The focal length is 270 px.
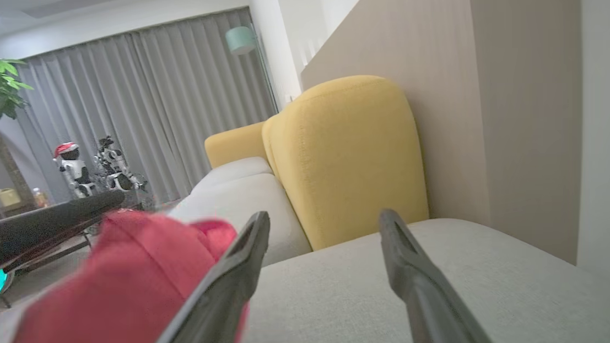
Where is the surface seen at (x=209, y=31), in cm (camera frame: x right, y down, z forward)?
(-116.4, -170.1, 353.5)

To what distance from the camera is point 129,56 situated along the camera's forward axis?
341.7 centimetres

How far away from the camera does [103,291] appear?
0.18 metres

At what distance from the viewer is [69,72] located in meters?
3.33

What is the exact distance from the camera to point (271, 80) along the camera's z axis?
3.37 m

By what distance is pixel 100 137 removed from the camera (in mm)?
3457

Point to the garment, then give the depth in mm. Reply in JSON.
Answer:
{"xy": [112, 291], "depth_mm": 180}

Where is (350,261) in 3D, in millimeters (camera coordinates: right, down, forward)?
(73, 144, 419)

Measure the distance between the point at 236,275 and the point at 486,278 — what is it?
13.54 inches

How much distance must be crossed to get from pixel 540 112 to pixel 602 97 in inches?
4.63

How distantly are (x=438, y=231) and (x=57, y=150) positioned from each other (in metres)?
4.04

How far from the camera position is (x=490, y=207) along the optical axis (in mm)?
498

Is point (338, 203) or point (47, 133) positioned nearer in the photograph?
point (338, 203)

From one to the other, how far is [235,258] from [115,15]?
13.968 ft

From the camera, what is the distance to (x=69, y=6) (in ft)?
10.14

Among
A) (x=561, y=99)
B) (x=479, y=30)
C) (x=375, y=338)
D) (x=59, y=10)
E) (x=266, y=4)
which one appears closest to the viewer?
(x=375, y=338)

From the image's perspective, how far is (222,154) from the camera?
2914mm

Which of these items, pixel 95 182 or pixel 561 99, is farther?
pixel 95 182
